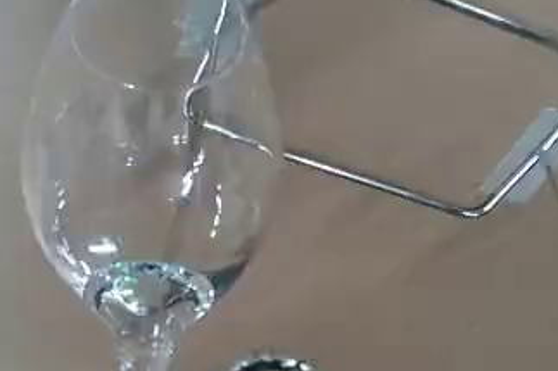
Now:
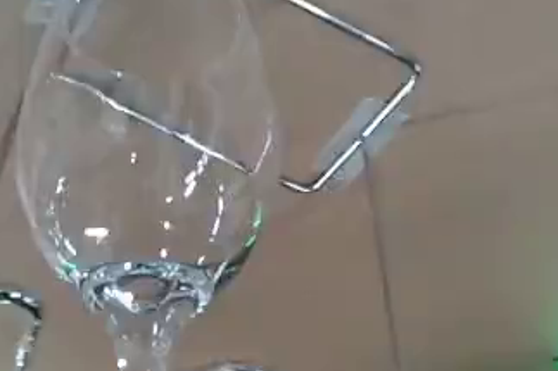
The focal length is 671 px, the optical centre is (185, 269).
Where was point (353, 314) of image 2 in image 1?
[524, 347]
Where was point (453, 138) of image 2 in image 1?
out of view
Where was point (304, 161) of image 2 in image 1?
[472, 183]
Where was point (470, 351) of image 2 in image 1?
out of view
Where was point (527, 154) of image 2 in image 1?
out of view
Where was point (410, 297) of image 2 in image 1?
out of view
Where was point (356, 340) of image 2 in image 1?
out of view
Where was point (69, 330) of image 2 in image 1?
out of view
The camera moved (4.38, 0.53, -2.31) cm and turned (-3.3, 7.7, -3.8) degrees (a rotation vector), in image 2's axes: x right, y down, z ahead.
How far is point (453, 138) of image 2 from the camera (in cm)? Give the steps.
Same point in image 1: out of view, so can't triangulate
Depth by eye ~ 41.8 cm
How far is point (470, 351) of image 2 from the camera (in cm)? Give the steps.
Same point in image 1: out of view, so can't triangulate
Depth by eye ~ 59.5 cm
